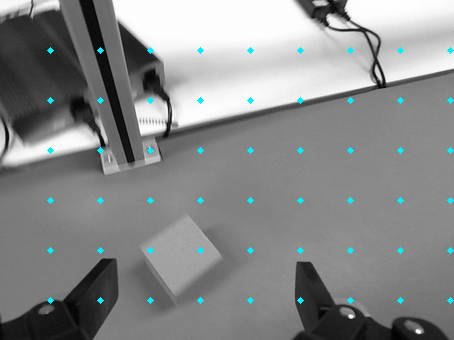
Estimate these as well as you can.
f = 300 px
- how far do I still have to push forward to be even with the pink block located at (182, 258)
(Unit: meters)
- About 0.137 meters.
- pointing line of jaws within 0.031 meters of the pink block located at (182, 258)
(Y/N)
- N.
